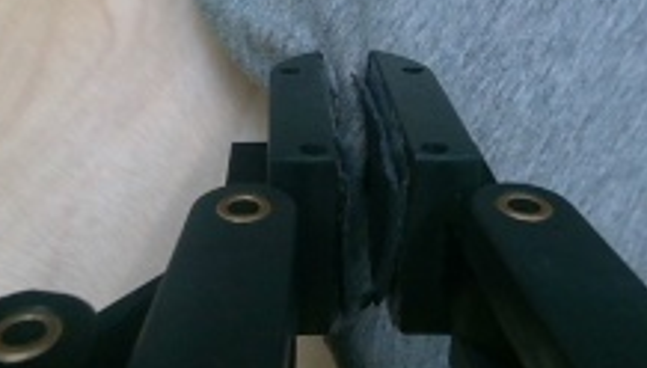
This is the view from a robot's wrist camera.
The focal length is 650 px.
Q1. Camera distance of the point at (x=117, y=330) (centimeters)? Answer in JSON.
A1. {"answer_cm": 6}

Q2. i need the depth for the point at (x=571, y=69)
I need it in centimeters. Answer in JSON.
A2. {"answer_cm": 12}

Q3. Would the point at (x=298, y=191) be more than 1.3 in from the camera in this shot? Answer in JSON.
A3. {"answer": true}

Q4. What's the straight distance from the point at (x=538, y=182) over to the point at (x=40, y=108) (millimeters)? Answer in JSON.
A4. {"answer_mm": 95}

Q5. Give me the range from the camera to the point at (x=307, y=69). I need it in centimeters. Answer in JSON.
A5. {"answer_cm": 10}

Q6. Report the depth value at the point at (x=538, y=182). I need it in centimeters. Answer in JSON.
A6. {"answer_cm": 11}

